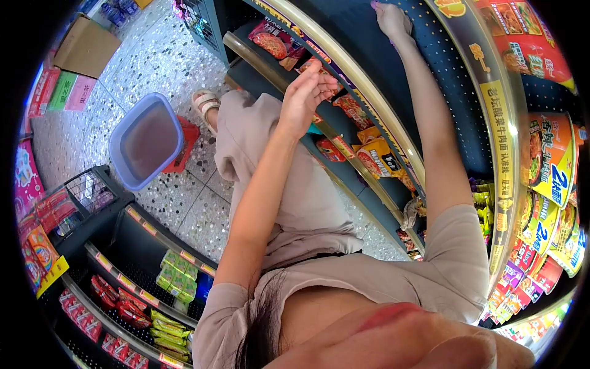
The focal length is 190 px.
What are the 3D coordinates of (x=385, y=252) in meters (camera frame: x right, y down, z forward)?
(0.698, 0.563, 1.448)

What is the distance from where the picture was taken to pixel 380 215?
1093 mm

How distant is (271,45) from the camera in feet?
1.358

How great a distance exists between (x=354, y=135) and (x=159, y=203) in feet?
3.517

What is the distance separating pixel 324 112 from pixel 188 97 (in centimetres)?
73.7

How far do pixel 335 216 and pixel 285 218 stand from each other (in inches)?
5.49

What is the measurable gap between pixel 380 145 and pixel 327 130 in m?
0.175

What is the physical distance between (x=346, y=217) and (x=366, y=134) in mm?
286

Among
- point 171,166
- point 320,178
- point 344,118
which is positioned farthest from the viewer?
point 171,166

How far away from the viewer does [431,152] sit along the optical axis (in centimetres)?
25.7

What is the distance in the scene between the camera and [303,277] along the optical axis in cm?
24.3

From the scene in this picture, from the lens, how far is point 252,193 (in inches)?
12.97

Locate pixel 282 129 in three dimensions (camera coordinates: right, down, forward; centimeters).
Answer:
(-3.5, -9.5, 30.0)

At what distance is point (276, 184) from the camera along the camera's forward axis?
0.336 metres

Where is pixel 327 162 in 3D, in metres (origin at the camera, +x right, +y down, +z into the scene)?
(0.111, -0.115, 0.878)

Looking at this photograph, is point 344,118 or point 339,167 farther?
point 339,167

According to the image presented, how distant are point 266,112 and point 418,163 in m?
0.330

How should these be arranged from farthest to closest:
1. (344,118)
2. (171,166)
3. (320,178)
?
(171,166) → (344,118) → (320,178)

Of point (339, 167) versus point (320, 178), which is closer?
point (320, 178)

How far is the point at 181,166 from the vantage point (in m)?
0.836

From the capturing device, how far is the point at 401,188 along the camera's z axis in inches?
27.17

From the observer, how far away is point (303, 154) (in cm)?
38.7
